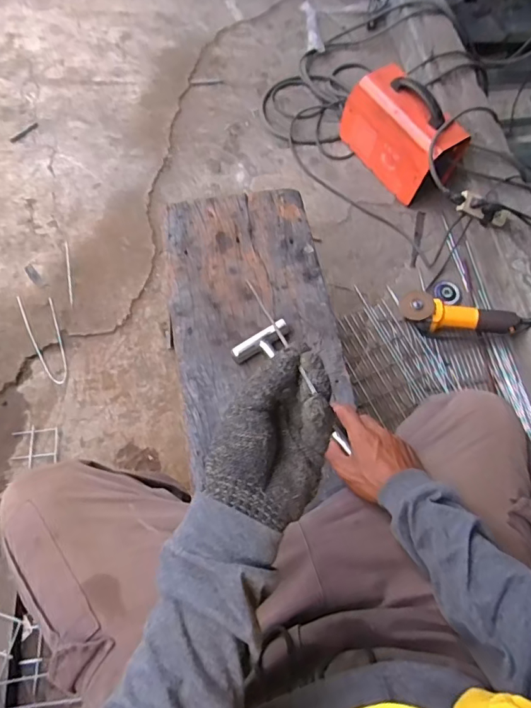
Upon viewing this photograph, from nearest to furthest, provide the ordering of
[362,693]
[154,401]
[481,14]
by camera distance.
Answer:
[362,693] → [154,401] → [481,14]

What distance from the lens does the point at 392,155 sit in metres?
1.213

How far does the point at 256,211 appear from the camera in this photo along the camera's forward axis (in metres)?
0.760

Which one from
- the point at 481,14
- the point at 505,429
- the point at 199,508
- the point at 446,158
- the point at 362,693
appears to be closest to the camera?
the point at 199,508

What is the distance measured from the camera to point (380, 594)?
45.8cm

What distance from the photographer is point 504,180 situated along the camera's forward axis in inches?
45.26

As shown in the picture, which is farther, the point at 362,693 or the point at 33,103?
the point at 33,103

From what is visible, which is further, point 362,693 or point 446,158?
point 446,158

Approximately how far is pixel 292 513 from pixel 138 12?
1.888 metres

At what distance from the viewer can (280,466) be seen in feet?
1.067

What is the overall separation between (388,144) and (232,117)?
513 mm

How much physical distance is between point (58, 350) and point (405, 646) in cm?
97.7

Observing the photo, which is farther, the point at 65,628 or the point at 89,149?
the point at 89,149

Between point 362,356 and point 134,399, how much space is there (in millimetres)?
567

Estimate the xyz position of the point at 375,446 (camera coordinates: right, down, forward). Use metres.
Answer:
(0.130, 0.109, 0.520)

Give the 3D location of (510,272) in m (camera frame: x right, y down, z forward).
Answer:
(0.617, -0.206, 1.105)

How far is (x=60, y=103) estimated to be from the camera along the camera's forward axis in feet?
4.602

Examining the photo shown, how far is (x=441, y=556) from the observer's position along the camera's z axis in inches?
16.51

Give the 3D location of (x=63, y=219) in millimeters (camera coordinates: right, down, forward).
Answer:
(-569, -379, 1236)

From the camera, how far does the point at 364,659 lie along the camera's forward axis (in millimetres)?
402

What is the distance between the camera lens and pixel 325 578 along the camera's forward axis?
0.454m

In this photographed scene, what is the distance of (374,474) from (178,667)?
29.6 centimetres

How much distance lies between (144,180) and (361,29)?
3.137 feet
